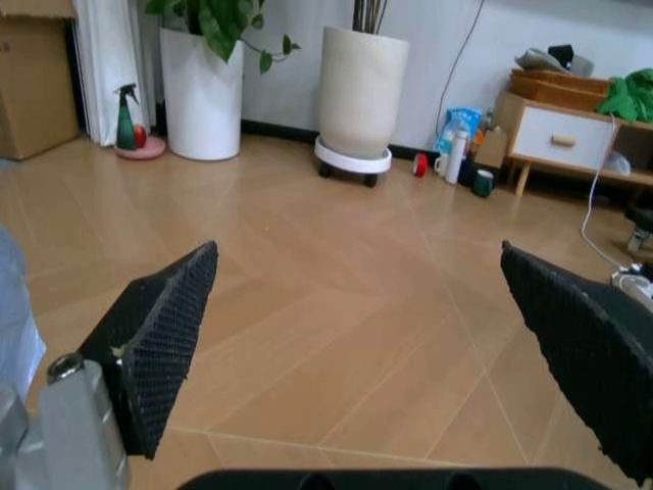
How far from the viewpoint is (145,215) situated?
3.682ft

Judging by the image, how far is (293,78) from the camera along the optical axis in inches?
76.17

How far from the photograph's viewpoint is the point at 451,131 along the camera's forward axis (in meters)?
1.912

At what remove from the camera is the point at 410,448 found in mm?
637

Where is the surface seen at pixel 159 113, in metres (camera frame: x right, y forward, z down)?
(-0.949, 1.898, -0.569)

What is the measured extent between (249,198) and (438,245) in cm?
76.0

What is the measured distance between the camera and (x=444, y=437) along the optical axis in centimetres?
66.5

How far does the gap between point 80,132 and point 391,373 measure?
1684 mm

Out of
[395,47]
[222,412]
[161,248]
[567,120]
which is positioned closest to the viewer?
[222,412]

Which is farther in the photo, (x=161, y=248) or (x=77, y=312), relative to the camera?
(x=161, y=248)

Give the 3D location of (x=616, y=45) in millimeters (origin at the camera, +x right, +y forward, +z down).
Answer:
(1677, 1879, -856)

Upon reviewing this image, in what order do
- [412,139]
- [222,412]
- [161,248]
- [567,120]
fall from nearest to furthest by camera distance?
[222,412] < [161,248] < [567,120] < [412,139]

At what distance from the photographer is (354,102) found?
1.452m

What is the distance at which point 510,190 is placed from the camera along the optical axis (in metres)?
1.926

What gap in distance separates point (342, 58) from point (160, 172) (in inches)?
33.87

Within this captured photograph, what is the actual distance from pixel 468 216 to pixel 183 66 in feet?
4.521

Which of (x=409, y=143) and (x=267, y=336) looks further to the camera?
(x=409, y=143)

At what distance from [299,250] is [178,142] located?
83.8cm

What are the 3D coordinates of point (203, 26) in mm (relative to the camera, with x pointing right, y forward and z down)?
(-478, 1306, -653)

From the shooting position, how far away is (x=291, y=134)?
2.031 metres

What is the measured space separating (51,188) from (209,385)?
0.968m

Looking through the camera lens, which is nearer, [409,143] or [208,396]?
[208,396]

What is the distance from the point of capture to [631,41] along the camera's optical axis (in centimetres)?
187.6
